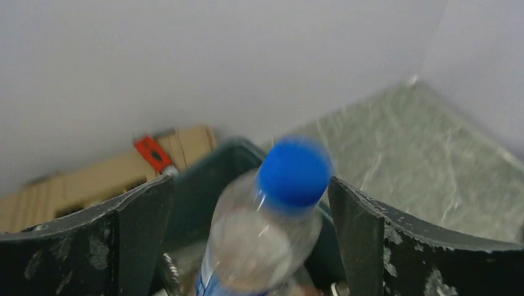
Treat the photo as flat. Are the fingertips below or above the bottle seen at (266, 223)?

above

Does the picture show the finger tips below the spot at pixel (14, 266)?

no

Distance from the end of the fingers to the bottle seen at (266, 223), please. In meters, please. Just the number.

0.025

